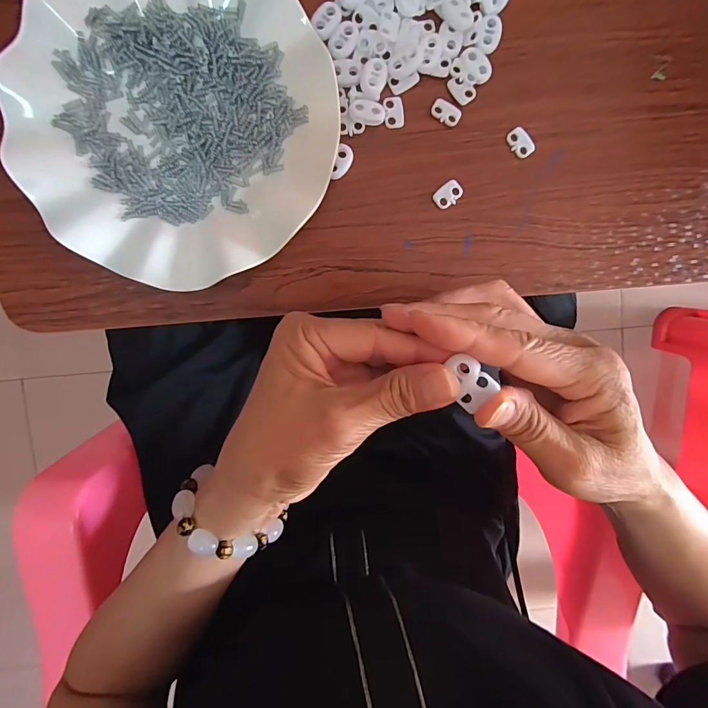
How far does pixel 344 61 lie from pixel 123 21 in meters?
0.13

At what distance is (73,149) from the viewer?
22.7 cm

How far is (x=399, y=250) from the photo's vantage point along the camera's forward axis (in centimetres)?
26.0

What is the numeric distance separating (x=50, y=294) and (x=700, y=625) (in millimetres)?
489

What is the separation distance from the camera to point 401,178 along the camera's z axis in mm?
252

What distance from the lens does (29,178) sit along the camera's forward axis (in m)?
0.22

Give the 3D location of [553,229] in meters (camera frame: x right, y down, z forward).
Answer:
(0.132, -0.084, 0.262)

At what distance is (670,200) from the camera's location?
26.5 centimetres

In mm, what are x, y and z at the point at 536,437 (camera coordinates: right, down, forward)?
(79, 35, 179)

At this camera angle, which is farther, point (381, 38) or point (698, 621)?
point (698, 621)

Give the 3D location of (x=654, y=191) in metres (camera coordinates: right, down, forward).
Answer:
(0.202, -0.110, 0.263)

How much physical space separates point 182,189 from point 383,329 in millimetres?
160

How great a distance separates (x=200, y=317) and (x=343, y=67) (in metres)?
0.18

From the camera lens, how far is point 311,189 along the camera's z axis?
231 mm

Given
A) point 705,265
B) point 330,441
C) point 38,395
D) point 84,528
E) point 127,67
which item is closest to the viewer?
point 330,441

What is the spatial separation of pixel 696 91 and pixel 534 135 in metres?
0.11

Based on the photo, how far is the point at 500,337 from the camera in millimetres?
167

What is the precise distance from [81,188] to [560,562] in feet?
1.58

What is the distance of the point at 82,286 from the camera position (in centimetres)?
25.3

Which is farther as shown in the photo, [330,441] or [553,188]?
[553,188]

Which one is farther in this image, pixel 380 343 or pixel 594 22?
pixel 594 22

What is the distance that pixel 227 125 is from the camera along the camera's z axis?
0.759 ft

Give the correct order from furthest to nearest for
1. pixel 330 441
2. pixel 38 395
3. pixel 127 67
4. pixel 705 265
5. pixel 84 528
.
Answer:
pixel 38 395 > pixel 84 528 > pixel 705 265 > pixel 127 67 > pixel 330 441
